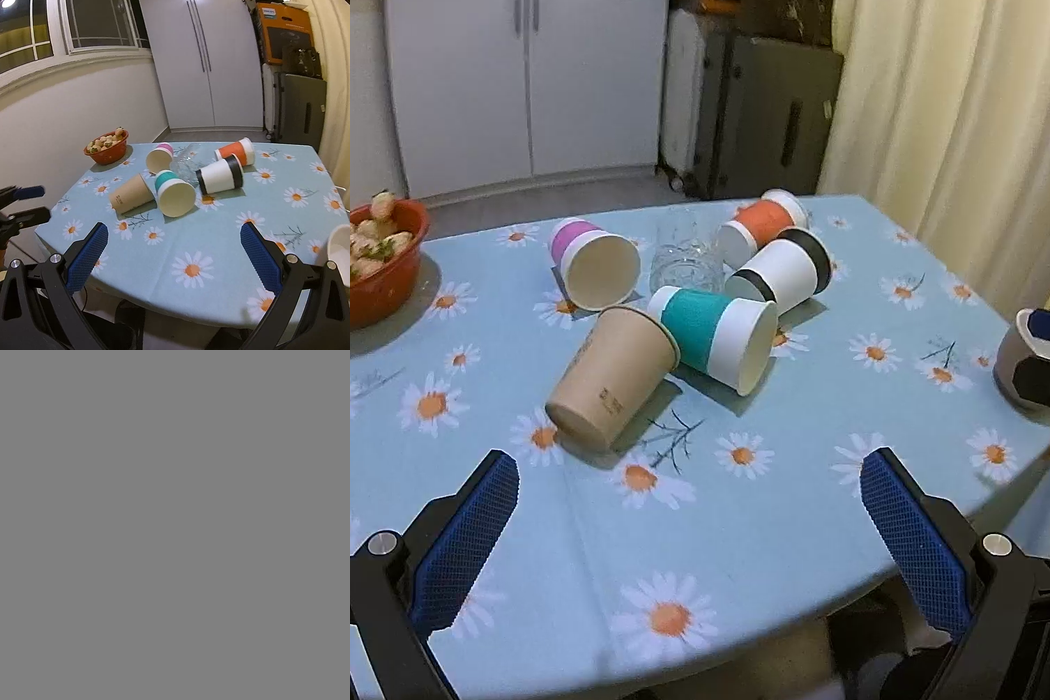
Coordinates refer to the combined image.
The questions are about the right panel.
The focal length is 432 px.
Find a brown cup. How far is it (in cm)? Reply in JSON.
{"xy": [612, 379], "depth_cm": 27.4}
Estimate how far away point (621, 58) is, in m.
1.322
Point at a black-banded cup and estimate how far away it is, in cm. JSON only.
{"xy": [783, 274], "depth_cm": 38.0}
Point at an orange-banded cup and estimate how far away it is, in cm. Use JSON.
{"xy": [763, 223], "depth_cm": 44.6}
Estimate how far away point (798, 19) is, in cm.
97.9
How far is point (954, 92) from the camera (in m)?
0.816
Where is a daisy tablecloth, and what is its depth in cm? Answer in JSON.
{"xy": [745, 517], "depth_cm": 26.4}
